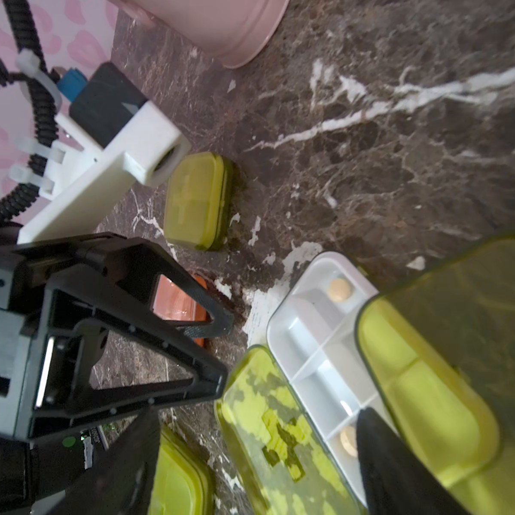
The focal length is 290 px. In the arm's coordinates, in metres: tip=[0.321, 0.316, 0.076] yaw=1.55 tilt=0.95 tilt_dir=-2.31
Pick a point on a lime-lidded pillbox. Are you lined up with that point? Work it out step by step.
Lime-lidded pillbox: at (199, 192)
Spot straight below the gripper: (340, 387)
Error right in the picture: about -0.111 m
Error up in the picture: about 0.109 m
Picture right, in the arm's axes = (cos(yaw), sin(yaw)) = (cos(1.55), sin(1.55)) = (0.021, 1.000)
Picture up, in the arm's axes = (-sin(yaw), cos(yaw)) = (-1.000, 0.021)
Move = error right * picture right + error up * picture up = -0.111 * (0.021, 1.000) + 0.109 * (-1.000, 0.021) = (-0.111, -0.109) m
Target = tip + move = (0.321, 0.316) + (-0.111, -0.109) = (0.210, 0.207) m
Distance to move = sqrt((-0.111)^2 + (-0.109)^2) = 0.156 m
Lined up (within 0.02 m)? 0.156 >= 0.02, so no
